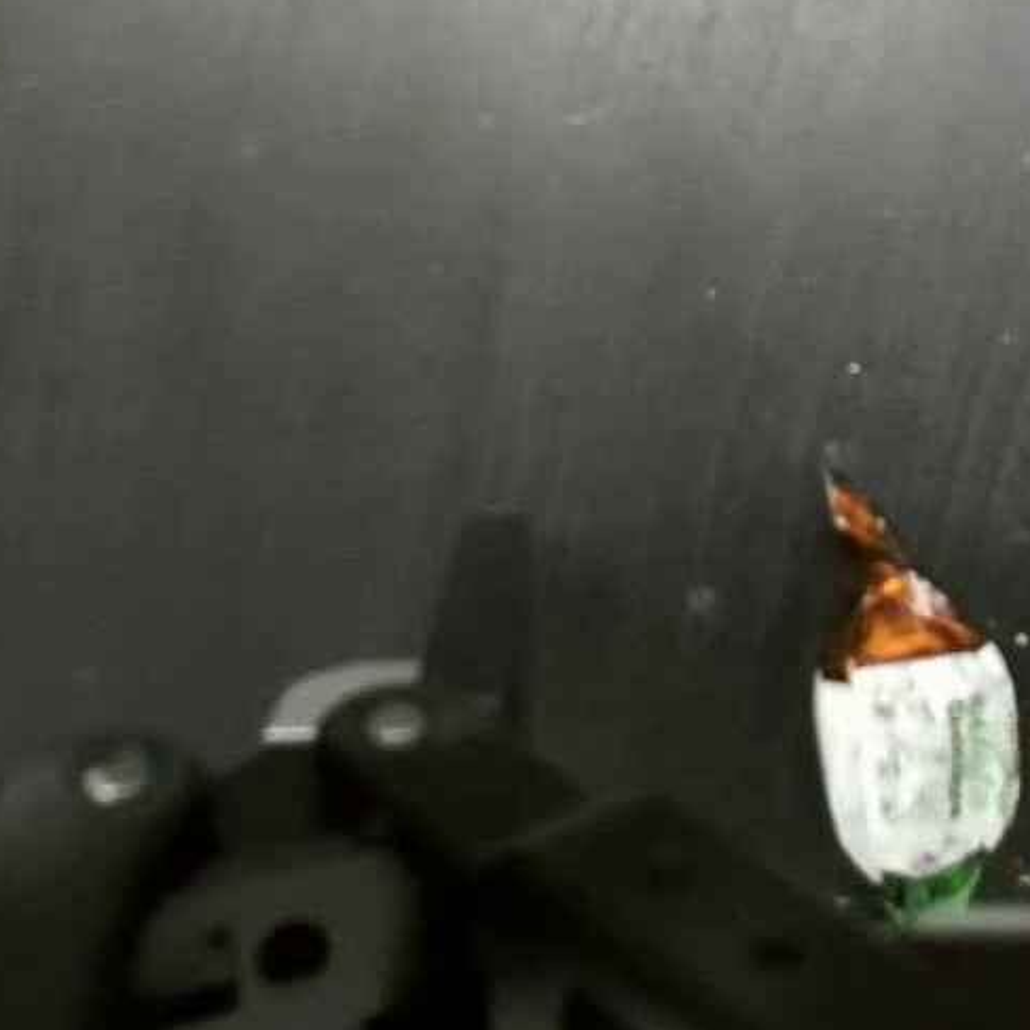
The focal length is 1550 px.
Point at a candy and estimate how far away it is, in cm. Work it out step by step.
Pixel: (914, 684)
Edge pixels: (815, 695), (1014, 695)
Apparent size = 1014 − 815 = 199 px
Real size ≈ 2.0 cm
Distance = focal length × real size / apparent size = 1550 × 2.0 / 199 = 15.6 cm
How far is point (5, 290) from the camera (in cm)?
17.8
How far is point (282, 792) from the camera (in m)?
0.11
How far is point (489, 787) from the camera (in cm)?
10.6
